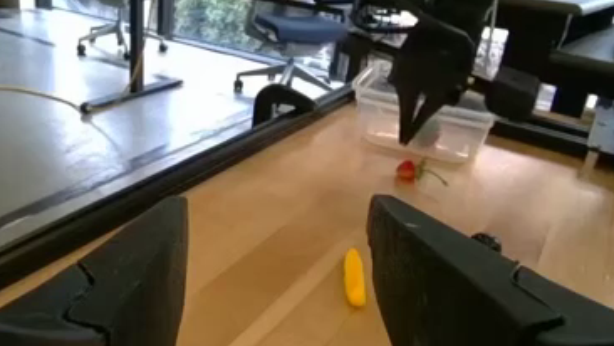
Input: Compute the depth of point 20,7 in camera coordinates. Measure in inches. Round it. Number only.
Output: 174
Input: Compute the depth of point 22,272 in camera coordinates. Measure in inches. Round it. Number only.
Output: 14
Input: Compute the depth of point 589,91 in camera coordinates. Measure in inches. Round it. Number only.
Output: 38
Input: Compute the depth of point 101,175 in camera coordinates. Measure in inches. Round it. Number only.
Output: 88
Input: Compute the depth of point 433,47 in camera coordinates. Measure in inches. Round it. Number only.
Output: 20
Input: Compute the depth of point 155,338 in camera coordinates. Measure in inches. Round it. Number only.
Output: 3
